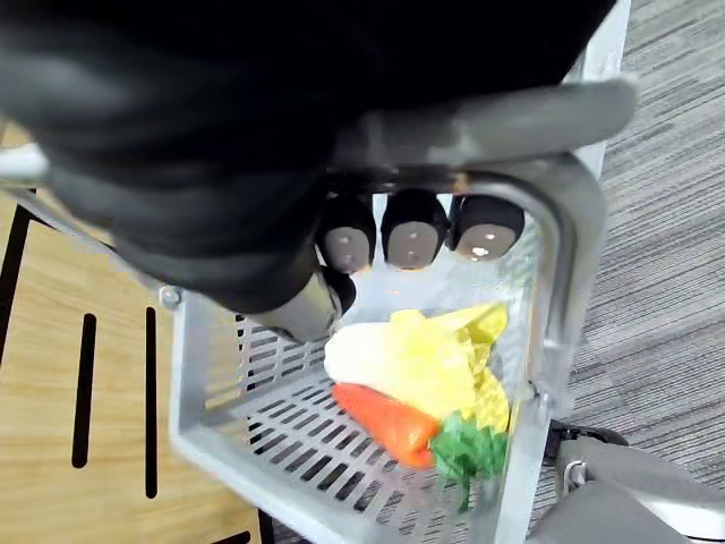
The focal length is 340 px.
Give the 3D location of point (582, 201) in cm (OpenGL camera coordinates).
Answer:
(4.1, 1.5, -6.1)

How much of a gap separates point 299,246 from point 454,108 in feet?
0.125

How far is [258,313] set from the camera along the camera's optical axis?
8.4 cm

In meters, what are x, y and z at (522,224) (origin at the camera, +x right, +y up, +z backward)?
(0.041, 0.015, -0.083)

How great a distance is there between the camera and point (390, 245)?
0.094 metres

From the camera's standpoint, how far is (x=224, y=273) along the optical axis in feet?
0.214

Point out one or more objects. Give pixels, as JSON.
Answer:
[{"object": "carrot", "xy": [386, 416]}, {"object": "pale yellow vegetable", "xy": [425, 360]}]

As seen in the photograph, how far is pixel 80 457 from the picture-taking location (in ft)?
1.106

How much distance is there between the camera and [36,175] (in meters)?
0.067

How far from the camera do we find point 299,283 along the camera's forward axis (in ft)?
0.266

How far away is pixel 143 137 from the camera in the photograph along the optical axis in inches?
1.68

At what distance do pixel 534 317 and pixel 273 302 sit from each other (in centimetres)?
6.5

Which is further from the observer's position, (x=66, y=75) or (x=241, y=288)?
(x=241, y=288)

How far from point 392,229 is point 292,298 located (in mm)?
31

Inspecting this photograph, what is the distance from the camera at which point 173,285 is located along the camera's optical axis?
0.068m

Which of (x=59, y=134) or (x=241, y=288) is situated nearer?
(x=59, y=134)

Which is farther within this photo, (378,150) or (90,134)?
(378,150)

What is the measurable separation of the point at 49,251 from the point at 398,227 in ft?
1.510
